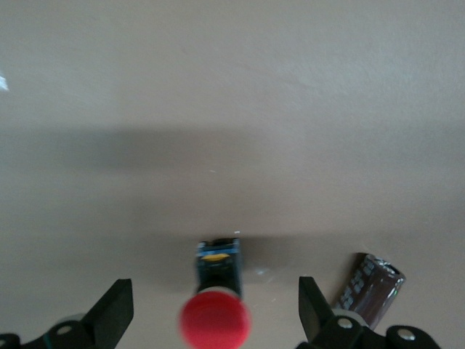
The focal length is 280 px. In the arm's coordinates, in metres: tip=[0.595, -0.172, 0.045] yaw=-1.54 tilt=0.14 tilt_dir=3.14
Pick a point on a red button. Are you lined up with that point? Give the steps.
Red button: pixel (215, 318)
Going straight down, the gripper lands at: (217, 284)
Gap right in the picture ≈ 0.000 m
Gap up in the picture ≈ -0.007 m
Picture right, in the arm's axes = (cos(yaw), sin(yaw)) = (cos(-1.54), sin(-1.54)) = (0.031, -1.000)
Picture up, in the arm's axes = (-sin(yaw), cos(yaw)) = (1.000, 0.031)
Move = gap right * picture right + gap up * picture up = 0.000 * (0.031, -1.000) + (-0.007) * (1.000, 0.031) = (-0.007, 0.000) m
New position = tip + move = (0.595, -0.172) + (-0.007, 0.000) = (0.588, -0.172) m
Distance to move = sqrt((-0.007)^2 + 0.000^2) = 0.007 m
Lined up (within 0.02 m)? 0.007 < 0.02, so yes
